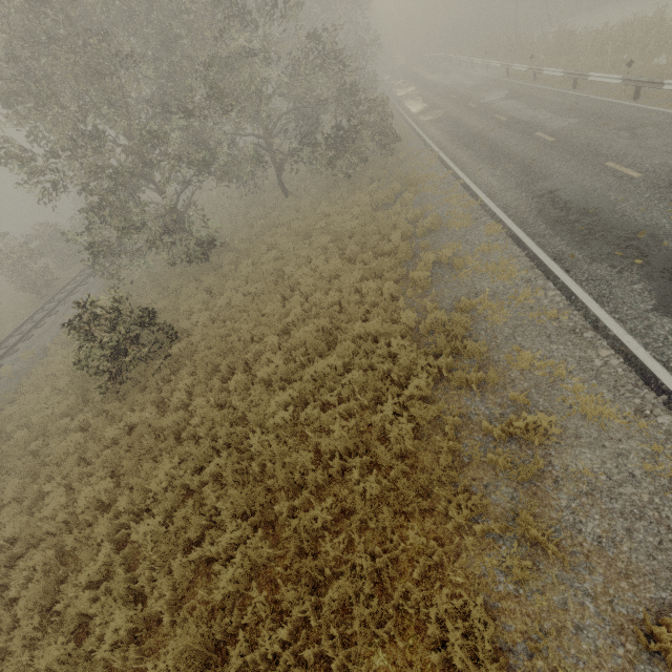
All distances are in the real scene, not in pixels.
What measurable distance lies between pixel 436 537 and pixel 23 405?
14794 mm

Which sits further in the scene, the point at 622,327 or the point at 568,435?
the point at 622,327

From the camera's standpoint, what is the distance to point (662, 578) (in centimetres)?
402

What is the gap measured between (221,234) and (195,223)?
5.63 metres

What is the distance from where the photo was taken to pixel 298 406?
8008mm

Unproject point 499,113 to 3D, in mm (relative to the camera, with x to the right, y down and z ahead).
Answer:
(9028, -12279, 18578)

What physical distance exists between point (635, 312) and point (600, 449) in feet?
10.4

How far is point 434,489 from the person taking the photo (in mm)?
5570

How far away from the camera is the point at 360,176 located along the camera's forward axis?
19719 millimetres

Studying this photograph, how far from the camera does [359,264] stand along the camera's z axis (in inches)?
460

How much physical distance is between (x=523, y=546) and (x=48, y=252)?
3329 centimetres

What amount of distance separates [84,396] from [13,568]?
578 cm

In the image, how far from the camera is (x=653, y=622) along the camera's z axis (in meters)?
3.79

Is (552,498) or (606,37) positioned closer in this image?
(552,498)

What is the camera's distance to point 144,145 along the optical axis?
1234cm

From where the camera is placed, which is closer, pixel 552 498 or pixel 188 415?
pixel 552 498

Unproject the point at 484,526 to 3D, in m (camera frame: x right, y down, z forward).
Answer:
(2.16, 2.77, 4.88)

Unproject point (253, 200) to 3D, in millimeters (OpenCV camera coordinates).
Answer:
(-5527, -9118, 22531)

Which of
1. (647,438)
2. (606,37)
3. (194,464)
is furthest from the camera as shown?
(606,37)

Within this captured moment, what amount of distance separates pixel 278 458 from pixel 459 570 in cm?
385

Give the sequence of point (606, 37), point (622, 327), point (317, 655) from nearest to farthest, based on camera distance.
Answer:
1. point (317, 655)
2. point (622, 327)
3. point (606, 37)

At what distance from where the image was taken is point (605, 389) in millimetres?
5883

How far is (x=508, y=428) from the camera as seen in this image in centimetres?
594
